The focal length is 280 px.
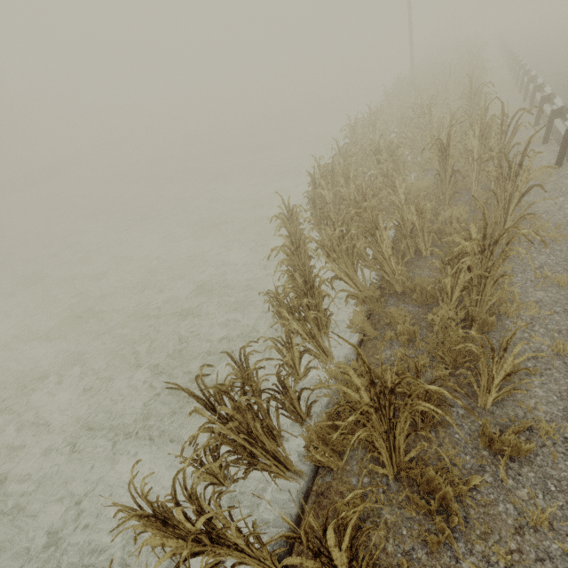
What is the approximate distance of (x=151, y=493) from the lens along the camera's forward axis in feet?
13.0

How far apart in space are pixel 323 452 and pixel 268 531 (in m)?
1.07

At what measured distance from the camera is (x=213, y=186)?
16734mm

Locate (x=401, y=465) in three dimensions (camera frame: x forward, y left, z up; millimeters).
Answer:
(2771, -1148, -1771)

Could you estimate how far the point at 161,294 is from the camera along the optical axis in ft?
27.4

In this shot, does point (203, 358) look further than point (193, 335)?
No

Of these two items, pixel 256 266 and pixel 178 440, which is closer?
pixel 178 440

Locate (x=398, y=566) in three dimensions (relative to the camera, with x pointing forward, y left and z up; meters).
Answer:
(2.46, -0.99, -2.45)

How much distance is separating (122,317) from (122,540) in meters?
5.48

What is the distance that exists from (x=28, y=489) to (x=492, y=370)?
22.4ft

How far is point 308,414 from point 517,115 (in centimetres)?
1416

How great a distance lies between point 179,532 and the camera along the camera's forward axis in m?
2.46

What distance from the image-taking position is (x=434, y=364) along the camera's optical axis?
12.2 ft

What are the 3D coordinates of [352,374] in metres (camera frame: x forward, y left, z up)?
(2.22, -0.54, -0.71)

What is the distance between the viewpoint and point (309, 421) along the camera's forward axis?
3.99m

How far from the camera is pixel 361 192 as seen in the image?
6.10m

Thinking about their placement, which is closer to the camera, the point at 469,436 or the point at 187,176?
the point at 469,436

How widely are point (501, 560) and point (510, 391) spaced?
1.44 meters

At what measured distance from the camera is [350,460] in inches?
128

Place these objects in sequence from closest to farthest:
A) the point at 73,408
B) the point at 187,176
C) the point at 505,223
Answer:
the point at 505,223
the point at 73,408
the point at 187,176

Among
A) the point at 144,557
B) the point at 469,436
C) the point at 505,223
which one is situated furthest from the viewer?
the point at 505,223

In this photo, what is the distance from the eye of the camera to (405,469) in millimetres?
2895
